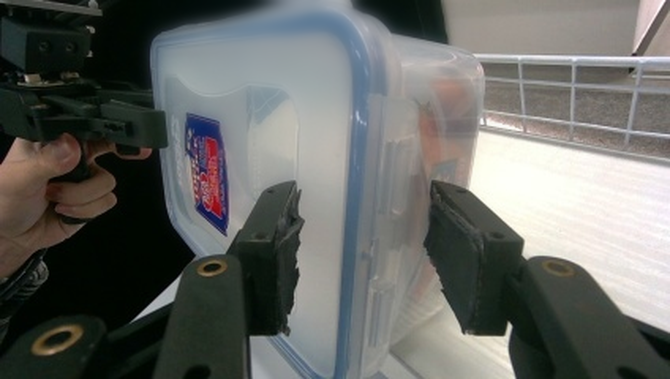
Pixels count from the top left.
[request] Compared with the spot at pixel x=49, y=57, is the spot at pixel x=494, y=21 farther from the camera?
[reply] Yes
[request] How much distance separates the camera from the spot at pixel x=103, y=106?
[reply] Approx. 0.205 m
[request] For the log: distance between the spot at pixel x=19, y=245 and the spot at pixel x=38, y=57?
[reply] Approx. 0.149 m
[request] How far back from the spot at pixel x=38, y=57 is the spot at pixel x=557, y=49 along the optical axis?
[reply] Approx. 1.188 m
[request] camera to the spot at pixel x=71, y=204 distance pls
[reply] Approx. 0.256 m
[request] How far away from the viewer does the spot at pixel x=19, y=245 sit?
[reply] Approx. 0.271 m
